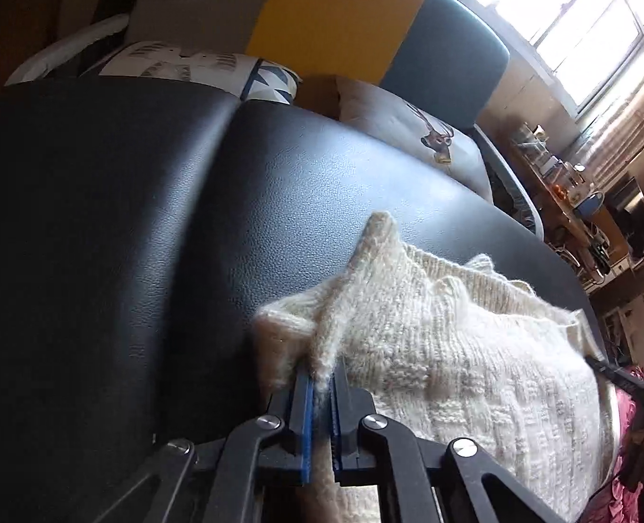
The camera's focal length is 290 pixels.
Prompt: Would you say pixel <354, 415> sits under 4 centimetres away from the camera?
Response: No.

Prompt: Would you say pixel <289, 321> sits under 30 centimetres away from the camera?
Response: Yes.

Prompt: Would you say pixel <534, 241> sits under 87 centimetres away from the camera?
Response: Yes.

